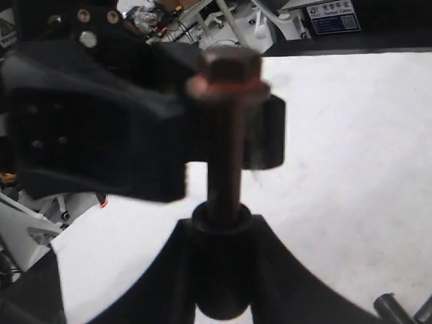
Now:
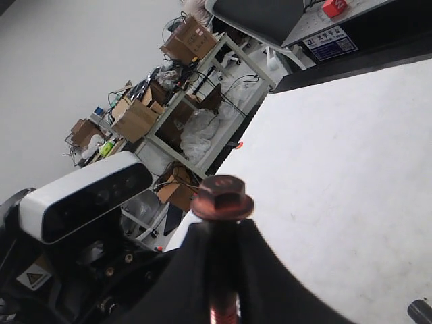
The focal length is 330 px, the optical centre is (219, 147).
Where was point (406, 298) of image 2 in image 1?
[372, 289]
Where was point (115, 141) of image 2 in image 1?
hidden
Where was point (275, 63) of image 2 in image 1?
[263, 31]
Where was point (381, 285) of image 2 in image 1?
[345, 271]
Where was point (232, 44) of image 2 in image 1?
[221, 3]
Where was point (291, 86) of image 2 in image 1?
[281, 53]
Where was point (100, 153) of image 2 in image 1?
hidden
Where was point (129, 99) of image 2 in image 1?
hidden
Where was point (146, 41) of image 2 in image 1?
out of view
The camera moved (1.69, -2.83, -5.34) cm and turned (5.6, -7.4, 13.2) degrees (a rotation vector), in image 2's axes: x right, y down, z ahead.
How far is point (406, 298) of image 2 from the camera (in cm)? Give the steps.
Same point in image 1: (372, 289)
Lens distortion: small
Without the rotation = (372, 289) rotated by (-5.6, 7.4, -13.2) degrees = (473, 292)
Shift in x = 473 - 406 = 67 px
Pixels from centre = 473 - 219 = 254 px
Depth = (focal length × move right - pixels from centre × move ahead) / shift = (330 × 1.69 - 254 × (-5.34)) / 67 = (557.7 - (-1356.36)) / 67 = 1914.06 / 67 = 28.6 cm
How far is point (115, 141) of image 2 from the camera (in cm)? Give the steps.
Same point in image 1: hidden, so can't triangulate
Depth ≈ 284.1 cm
